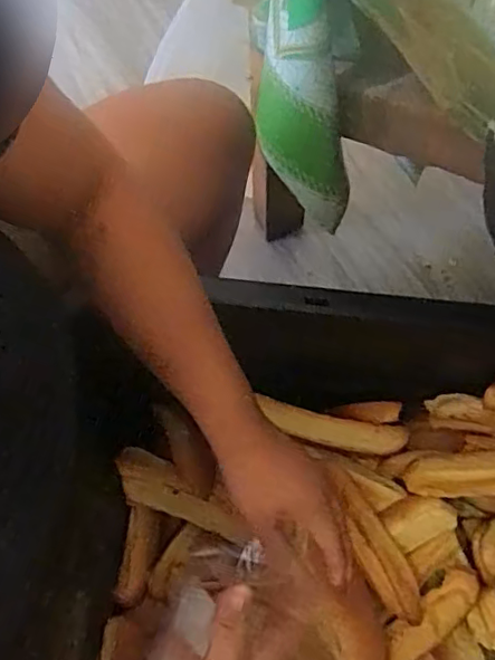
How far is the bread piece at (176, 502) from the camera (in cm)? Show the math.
Edge pixels: (118, 472), (242, 518)
True span ≈ 12.2 cm
Span in the image = √((242 − 118)² + (518 − 472)²) = 132 px
Focal length ≈ 640 px
Distance from the camera = focal length × true span ÷ span in the image = 640 × 12.2 ÷ 132 = 59.2 cm
